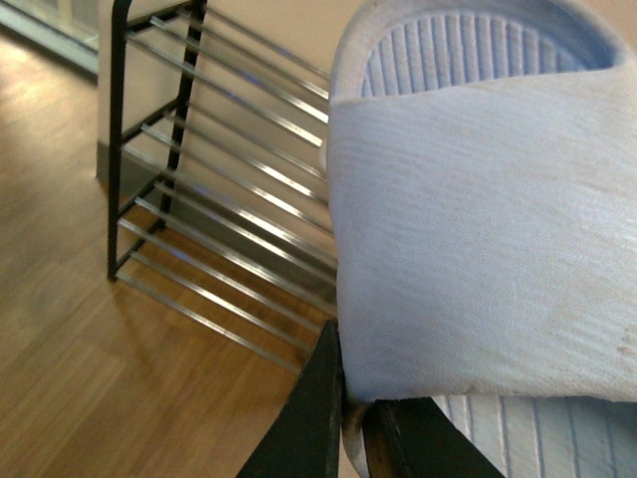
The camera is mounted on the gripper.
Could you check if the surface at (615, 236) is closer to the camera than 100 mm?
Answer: Yes
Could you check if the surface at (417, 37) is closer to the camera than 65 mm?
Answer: No
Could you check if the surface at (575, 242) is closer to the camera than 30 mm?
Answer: No
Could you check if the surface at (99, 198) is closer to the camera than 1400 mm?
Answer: Yes
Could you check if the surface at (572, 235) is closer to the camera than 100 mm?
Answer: Yes
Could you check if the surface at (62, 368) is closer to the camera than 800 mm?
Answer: Yes
